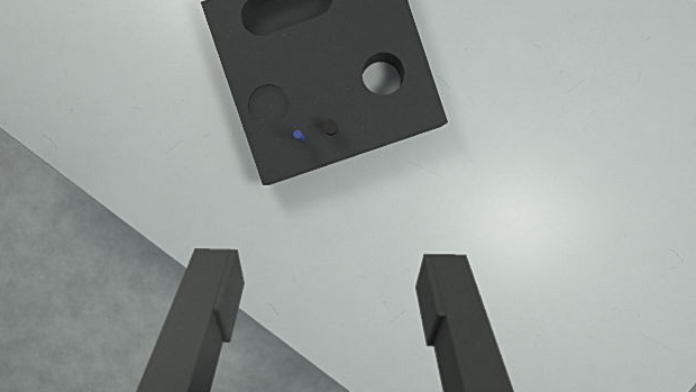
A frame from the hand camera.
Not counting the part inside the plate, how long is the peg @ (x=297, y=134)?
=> 34 mm.
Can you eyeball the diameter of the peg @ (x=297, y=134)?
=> 8 mm.
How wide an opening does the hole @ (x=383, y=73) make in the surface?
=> 46 mm.
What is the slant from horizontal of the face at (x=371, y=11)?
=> 0 deg.
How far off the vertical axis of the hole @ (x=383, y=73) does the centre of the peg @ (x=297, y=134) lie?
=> 113 mm.
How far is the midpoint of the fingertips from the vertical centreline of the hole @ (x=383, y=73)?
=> 151 mm.
